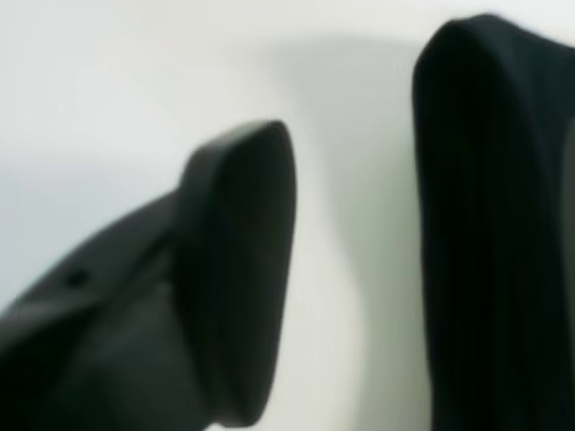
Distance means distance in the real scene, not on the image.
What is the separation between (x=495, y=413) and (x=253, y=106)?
9.8cm

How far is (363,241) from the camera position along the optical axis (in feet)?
0.603

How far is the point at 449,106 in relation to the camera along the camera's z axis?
0.514ft

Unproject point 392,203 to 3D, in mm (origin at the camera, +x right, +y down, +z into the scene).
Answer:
(28, -3, 186)

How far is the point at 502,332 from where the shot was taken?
0.519 feet

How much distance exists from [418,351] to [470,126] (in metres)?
0.060

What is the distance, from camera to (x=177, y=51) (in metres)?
0.196

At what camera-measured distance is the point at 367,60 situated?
19.4 centimetres

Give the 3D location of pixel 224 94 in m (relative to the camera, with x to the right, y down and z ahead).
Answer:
(-0.015, -0.031, 0.193)

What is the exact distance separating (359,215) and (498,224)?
0.137 ft

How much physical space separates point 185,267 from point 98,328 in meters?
0.014

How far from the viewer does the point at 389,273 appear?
182 mm

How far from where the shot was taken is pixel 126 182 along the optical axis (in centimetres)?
18.9

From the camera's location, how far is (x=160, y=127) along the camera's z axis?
19.2 cm

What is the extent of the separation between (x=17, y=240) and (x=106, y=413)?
114 millimetres

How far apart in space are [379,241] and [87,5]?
97 mm

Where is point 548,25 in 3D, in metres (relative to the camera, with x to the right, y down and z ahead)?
(0.075, -0.055, 0.194)

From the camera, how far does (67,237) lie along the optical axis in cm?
18.7
